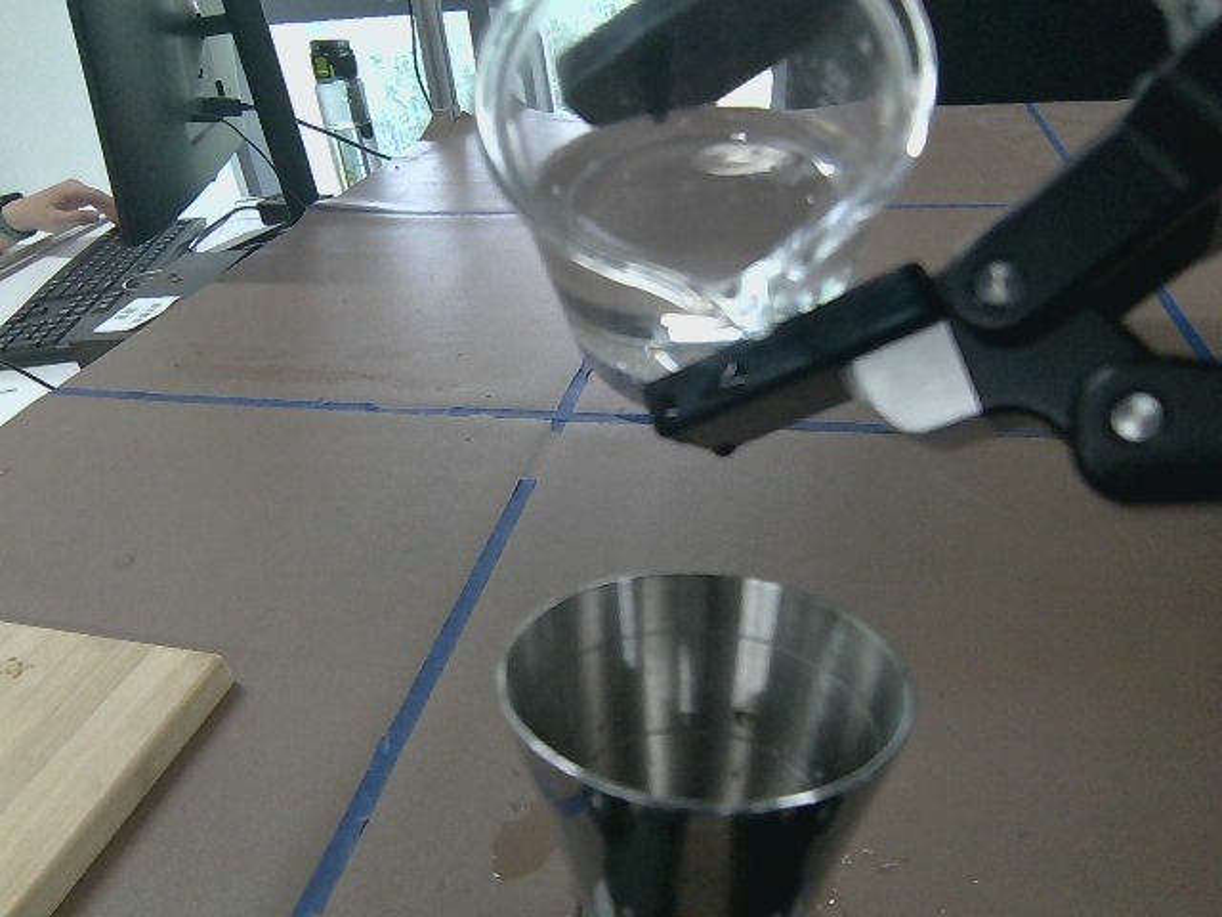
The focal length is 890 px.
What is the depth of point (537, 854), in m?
0.316
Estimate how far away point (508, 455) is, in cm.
53.7
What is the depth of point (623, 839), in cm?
18.0
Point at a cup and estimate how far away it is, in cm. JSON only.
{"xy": [697, 153], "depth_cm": 12.1}
